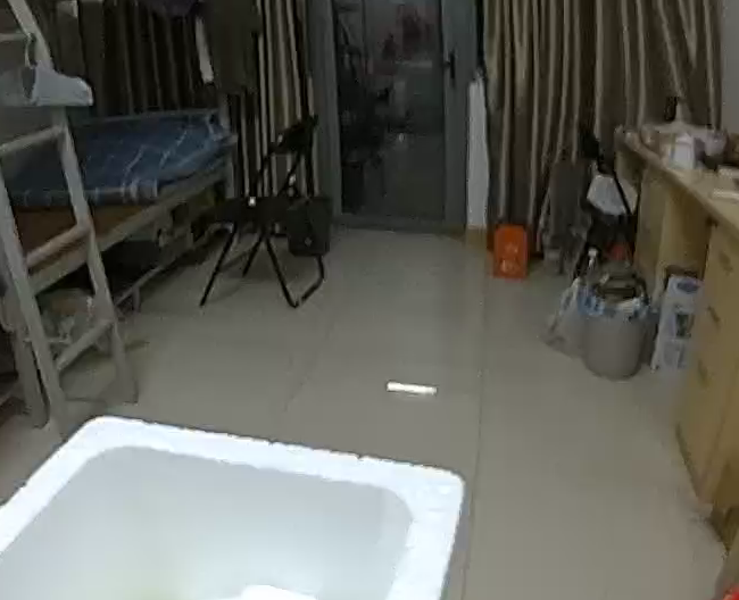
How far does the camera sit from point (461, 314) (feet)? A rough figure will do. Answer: 9
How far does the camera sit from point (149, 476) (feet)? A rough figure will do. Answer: 1
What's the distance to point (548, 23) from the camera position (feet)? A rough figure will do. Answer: 11
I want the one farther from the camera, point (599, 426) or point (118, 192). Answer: point (118, 192)
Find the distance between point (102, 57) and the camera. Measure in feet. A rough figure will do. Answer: 12
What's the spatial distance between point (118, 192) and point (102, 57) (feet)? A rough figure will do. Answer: 4
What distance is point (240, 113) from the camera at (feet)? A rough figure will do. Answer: 12
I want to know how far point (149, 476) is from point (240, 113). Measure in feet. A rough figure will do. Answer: 12
